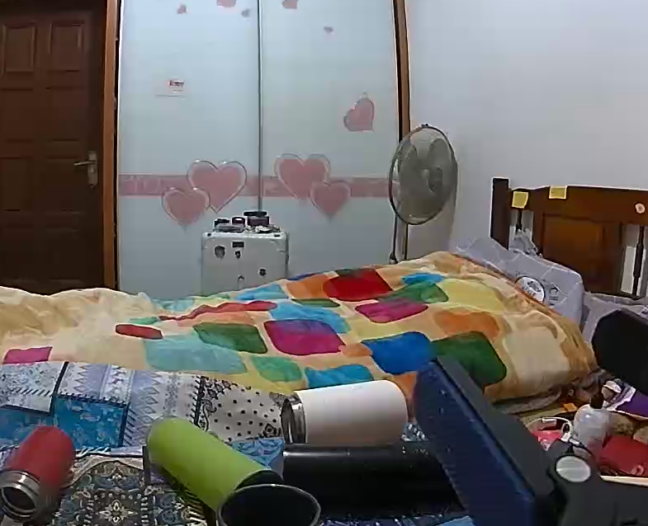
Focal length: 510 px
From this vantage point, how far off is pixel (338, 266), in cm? 261.8 cm.
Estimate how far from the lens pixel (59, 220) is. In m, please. 2.664 m.
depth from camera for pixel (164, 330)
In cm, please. 100.5 cm.
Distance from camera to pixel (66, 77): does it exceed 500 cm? No.
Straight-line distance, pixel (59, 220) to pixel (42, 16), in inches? 49.8 in.
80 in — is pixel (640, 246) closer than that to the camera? Yes.
